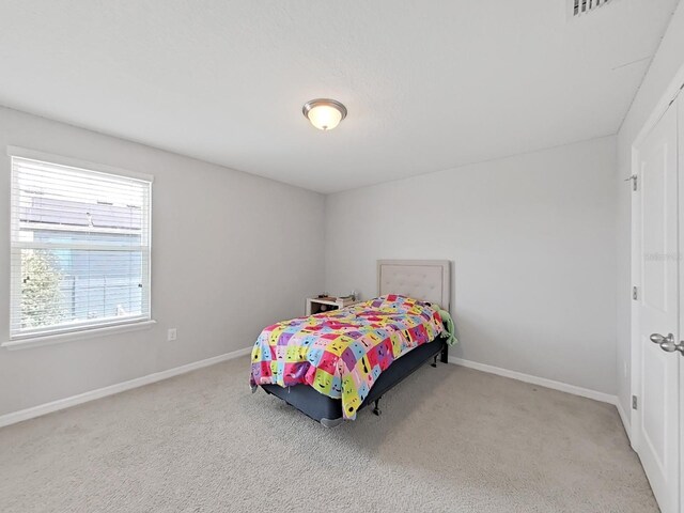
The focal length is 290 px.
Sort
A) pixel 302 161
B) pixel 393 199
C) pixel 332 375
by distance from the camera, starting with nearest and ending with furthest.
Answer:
pixel 332 375 → pixel 302 161 → pixel 393 199

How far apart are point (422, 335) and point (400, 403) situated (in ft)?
2.22

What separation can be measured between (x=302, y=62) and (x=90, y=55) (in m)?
1.16

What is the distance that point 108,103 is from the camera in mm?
2088

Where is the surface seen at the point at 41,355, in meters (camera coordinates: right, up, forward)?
(-2.40, -0.79, 2.31)

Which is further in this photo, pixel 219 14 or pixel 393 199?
pixel 393 199

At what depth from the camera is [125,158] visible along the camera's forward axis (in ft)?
8.99

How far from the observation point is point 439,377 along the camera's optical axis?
3.06m

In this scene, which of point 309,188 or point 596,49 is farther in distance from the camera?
point 309,188

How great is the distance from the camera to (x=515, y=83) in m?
1.83

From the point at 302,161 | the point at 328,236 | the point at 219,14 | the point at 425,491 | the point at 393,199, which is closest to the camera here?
the point at 219,14

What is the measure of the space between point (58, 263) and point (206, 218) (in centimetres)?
133

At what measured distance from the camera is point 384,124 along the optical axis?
7.93 feet

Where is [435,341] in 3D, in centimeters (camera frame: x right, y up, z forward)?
(104, -94, 321)

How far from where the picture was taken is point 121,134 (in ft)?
8.56

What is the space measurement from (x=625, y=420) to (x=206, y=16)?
3.69 m

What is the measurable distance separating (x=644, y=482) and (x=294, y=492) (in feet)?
6.46

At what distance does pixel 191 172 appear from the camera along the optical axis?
10.6 ft

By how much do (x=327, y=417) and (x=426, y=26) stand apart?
2.34 m

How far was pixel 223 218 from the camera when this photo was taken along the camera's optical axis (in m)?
3.52

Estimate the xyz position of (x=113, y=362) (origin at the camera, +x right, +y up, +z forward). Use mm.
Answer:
(-2114, -985, 2678)

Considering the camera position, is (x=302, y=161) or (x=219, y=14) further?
(x=302, y=161)

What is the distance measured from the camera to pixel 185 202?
125 inches
